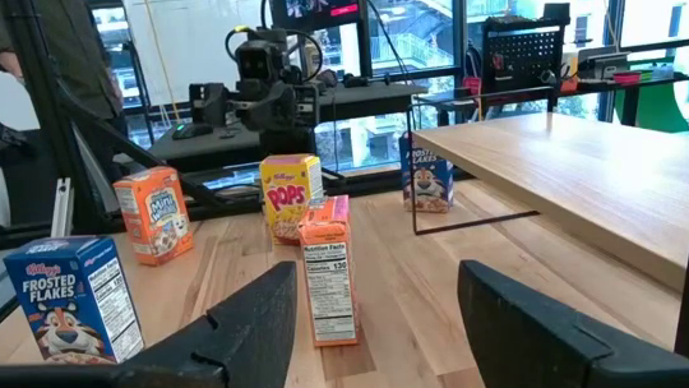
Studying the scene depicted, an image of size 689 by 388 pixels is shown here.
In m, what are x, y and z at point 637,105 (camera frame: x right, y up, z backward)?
(2.033, 0.615, -2.876)

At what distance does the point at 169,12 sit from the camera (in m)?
2.312

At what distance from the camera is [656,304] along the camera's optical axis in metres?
0.385

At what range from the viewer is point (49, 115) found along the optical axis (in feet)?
2.143

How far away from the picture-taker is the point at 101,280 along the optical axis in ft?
1.140

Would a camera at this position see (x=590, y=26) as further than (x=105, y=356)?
Yes

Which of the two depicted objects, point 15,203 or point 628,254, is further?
point 15,203

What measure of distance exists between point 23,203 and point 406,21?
2859mm

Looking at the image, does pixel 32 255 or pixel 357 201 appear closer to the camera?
pixel 32 255

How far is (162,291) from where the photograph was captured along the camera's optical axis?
507 millimetres

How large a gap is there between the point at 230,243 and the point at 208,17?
2106mm

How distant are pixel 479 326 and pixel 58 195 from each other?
76.3cm

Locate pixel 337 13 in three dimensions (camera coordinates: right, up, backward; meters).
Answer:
(-0.020, 0.507, -1.176)

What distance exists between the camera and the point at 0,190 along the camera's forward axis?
252.7 cm

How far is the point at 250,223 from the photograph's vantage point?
2.290ft

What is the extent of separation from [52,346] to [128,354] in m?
0.062

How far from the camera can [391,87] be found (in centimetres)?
129.6

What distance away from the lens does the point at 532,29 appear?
89.00 inches

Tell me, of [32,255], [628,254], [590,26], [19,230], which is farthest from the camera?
[590,26]

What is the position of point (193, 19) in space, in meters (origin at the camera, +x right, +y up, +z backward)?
(-0.849, 0.977, -2.337)

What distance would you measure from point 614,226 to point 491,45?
229.8cm

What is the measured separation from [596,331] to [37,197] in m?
2.979

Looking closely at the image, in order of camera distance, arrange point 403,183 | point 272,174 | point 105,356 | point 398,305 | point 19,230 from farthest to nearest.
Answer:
point 19,230 → point 403,183 → point 272,174 → point 398,305 → point 105,356
